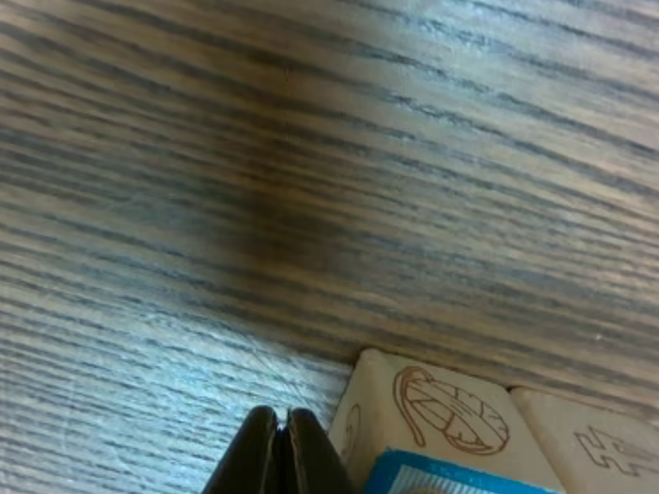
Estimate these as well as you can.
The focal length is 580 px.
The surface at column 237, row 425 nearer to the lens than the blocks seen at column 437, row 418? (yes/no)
No

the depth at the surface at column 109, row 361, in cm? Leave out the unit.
11.1

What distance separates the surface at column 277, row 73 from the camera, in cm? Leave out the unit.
9.6

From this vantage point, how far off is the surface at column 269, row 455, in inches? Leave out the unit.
3.0

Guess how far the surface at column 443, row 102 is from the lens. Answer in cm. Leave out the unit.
9.9

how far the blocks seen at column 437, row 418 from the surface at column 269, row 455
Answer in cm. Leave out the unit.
3.1

